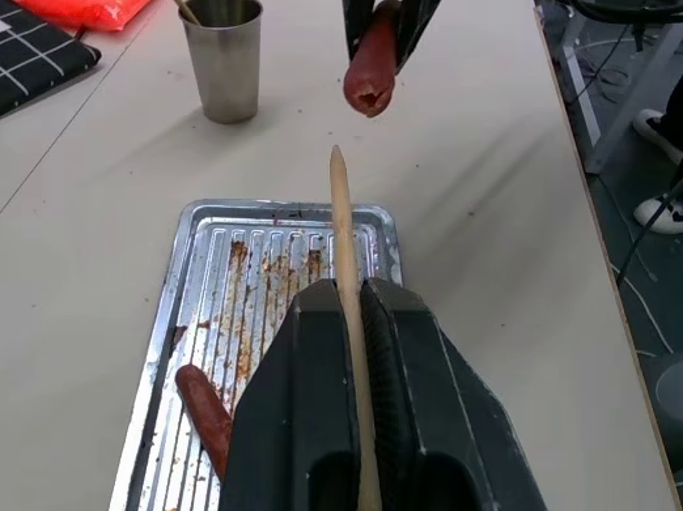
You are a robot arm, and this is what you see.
[request] Distance between the spot at (373, 167) and the cup at pixel (223, 55) please
[reply] 13.6 centimeters.
[request] Distance between the spot at (378, 13) and the wooden skewer at pixel (344, 255) please
[reply] 11.8 centimeters.
[request] Distance between the spot at (72, 231) and the spot at (164, 481) please
[reply] 18.3 centimeters.
[request] Distance between the spot at (216, 30) and the spot at (212, 403) please
[reply] 25.5 centimeters.
[request] What is the distance between the camera and the wooden skewer at pixel (344, 255)?
[reply] 10.3 centimeters.
[request] Pick the nearer of the spot at (72, 231) and the spot at (212, 403).
[reply] The spot at (212, 403).
[request] does the spot at (373, 167) sit closer to the lens than the spot at (67, 365) does
[reply] No.
